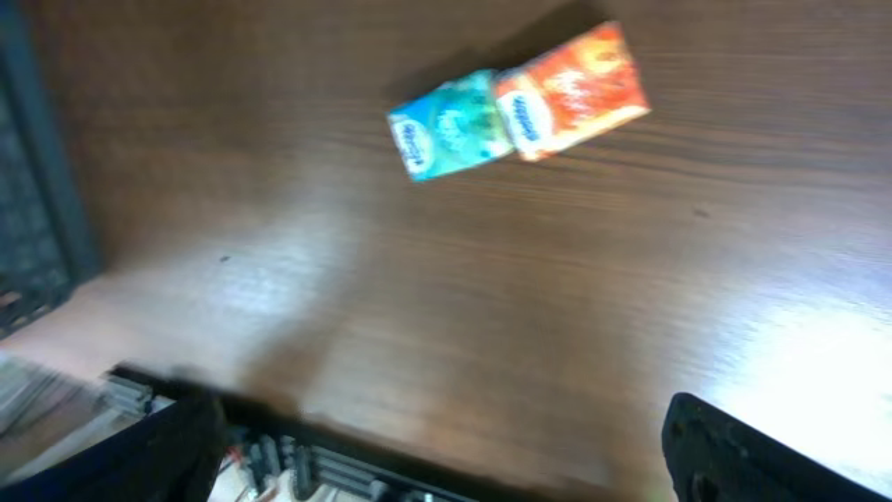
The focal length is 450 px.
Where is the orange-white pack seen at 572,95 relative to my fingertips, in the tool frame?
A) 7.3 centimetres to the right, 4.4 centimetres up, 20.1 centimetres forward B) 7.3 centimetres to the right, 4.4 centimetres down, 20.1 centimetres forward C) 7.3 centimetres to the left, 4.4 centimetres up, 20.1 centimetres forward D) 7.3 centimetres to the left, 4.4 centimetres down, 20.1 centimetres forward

A) 7.3 centimetres to the right, 4.4 centimetres up, 20.1 centimetres forward

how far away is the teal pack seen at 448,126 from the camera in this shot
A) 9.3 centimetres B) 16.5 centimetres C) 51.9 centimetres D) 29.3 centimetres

D) 29.3 centimetres

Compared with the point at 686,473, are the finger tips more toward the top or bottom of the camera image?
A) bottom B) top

B) top

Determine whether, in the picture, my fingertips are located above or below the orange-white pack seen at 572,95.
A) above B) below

B) below

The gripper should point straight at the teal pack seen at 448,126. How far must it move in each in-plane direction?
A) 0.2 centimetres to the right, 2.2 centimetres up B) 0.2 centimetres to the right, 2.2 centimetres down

A) 0.2 centimetres to the right, 2.2 centimetres up

